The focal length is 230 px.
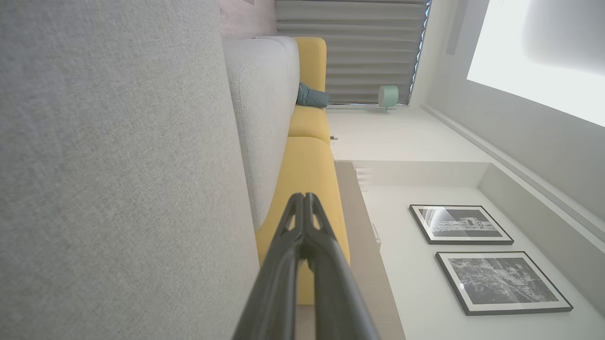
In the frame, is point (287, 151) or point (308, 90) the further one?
point (308, 90)

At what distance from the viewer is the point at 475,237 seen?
1.62 meters

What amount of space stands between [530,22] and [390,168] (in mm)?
1793

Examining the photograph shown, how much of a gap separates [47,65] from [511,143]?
115.56 inches

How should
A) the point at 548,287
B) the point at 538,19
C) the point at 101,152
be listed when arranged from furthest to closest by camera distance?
1. the point at 538,19
2. the point at 548,287
3. the point at 101,152

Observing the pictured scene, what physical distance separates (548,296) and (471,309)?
501 millimetres

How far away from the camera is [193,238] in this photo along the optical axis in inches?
9.75

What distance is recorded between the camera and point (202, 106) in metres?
0.27

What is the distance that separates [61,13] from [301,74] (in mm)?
2764

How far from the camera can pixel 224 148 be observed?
33.7 cm

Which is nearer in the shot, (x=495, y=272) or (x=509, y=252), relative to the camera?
(x=495, y=272)

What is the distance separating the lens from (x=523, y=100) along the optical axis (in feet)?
6.60

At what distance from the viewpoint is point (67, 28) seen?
0.381ft

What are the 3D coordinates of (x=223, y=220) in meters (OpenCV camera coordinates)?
(-0.113, 0.058, 0.332)

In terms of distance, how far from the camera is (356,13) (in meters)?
3.11

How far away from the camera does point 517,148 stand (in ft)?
6.74

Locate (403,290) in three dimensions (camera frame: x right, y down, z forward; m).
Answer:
(0.583, 0.639, 1.316)

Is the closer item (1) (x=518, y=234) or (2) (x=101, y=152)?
(2) (x=101, y=152)

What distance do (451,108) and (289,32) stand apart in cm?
247.9

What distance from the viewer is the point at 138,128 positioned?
0.17m

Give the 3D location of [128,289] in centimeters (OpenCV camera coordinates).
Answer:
(-12.7, 8.0, 16.4)

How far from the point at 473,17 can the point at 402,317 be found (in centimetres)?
343.8

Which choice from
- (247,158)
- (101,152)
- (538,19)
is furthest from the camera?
(538,19)
